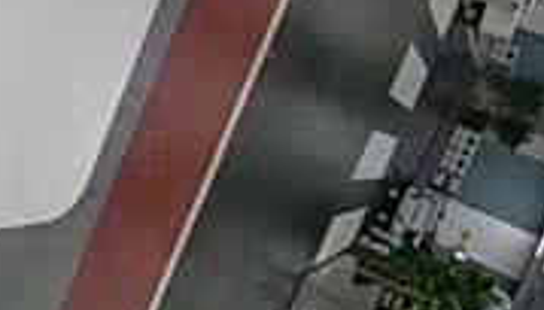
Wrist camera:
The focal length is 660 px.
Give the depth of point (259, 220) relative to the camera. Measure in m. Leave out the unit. 4.26
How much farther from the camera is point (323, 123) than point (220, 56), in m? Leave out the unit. 2.00
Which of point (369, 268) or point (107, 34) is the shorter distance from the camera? point (107, 34)
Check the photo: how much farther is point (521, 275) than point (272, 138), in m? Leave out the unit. 9.98
